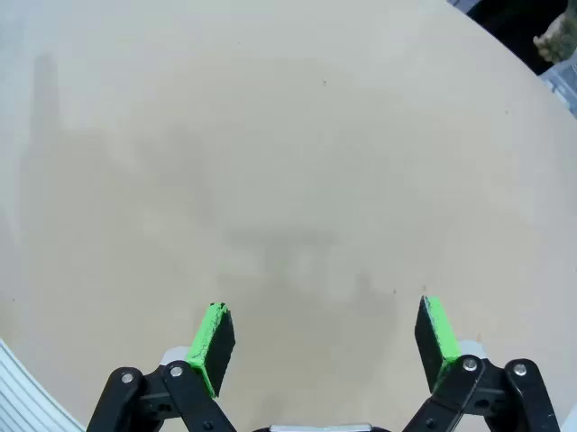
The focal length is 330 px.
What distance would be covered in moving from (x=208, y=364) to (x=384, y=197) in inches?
8.25

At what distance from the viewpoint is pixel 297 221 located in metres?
0.26

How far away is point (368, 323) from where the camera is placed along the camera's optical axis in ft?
0.81

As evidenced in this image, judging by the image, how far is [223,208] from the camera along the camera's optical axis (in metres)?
0.27

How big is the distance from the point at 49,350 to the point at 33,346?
0.076 ft

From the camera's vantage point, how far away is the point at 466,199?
261 mm

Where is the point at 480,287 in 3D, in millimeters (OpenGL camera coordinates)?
(171, -54, -248)

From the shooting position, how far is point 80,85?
30.0 cm

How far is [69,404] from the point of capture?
0.770 ft

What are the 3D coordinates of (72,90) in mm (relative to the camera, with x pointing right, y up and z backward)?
(-241, 155, -299)

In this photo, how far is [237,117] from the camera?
281 millimetres

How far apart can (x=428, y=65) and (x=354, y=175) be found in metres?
0.15

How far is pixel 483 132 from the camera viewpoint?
0.892ft

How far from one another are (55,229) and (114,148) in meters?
0.10

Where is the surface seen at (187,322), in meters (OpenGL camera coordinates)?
(-0.077, -0.078, -0.249)

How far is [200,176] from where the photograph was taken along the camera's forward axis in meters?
0.27

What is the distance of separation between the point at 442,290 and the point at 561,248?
155 millimetres

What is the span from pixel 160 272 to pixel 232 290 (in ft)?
0.21
